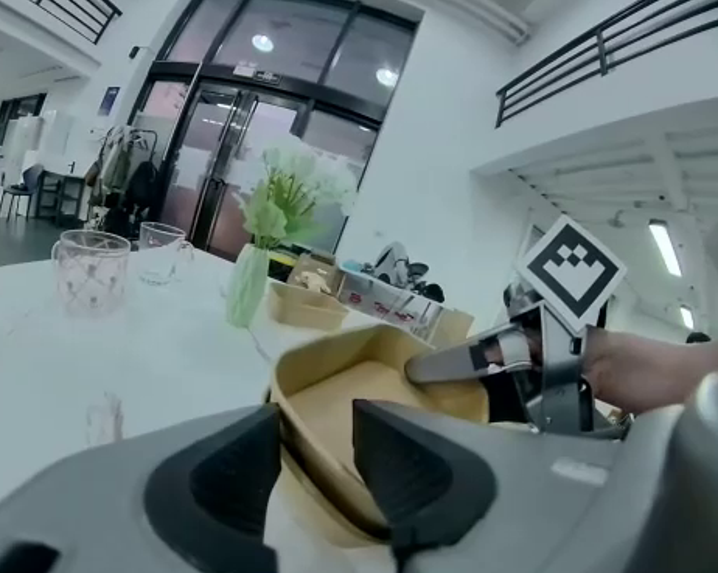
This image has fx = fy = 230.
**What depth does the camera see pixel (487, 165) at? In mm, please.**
Looks like 2624 millimetres.

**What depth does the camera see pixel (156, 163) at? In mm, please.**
Looks like 2281 millimetres.

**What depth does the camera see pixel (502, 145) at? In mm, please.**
Looks like 2327 millimetres.

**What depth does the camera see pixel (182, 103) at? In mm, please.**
Looks like 2160 millimetres.

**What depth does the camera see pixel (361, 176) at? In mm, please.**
Looks like 2916 millimetres.

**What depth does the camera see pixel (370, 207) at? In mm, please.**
Looks like 2788 millimetres.

